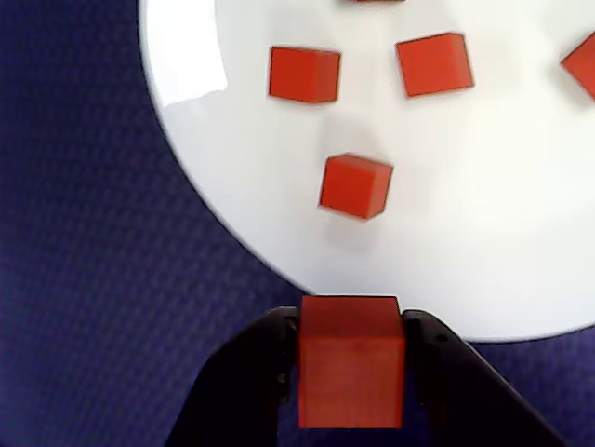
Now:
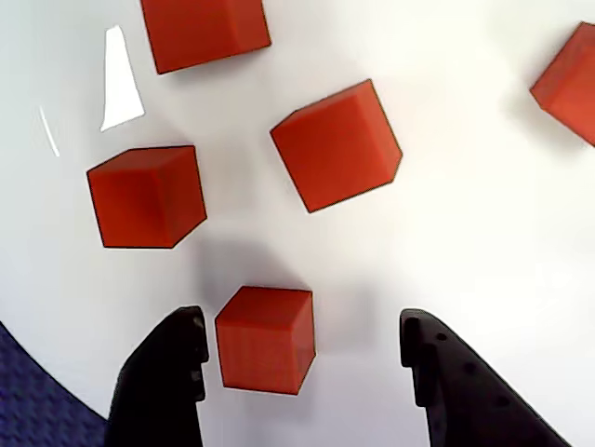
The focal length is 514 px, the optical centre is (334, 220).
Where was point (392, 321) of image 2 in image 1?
[443, 202]
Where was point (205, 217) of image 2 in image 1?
[335, 100]
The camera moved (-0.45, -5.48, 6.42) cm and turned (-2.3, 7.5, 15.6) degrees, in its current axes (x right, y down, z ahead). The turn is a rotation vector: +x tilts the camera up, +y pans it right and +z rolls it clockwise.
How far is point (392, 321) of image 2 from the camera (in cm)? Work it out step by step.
Same point in image 1: (443, 202)
Lens distortion: small
Corrected for the turn = (443, 202) rotated by (2.3, -7.5, -15.6) degrees = (364, 163)
Shift in y = 163 - 321 = -158 px
Pixels from centre = 163 - 220 = -57 px
Depth = (focal length × move down - pixels from centre × move ahead) / shift = (514 × (-5.48) - (-57) × 6.42) / (-158) = (-2816.72 - (-365.94)) / (-158) = -2450.78 / (-158) = 15.5 cm
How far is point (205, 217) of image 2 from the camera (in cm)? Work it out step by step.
Same point in image 1: (335, 100)
Lens distortion: small
Corrected for the turn = (335, 100) rotated by (2.3, -7.5, -15.6) degrees = (232, 90)
Shift in y = 90 - 217 = -127 px
Pixels from centre = 90 - 220 = -130 px
Depth = (focal length × move down - pixels from centre × move ahead) / shift = (514 × (-5.48) - (-130) × 6.42) / (-127) = (-2816.72 - (-834.6)) / (-127) = -1982.12 / (-127) = 15.6 cm
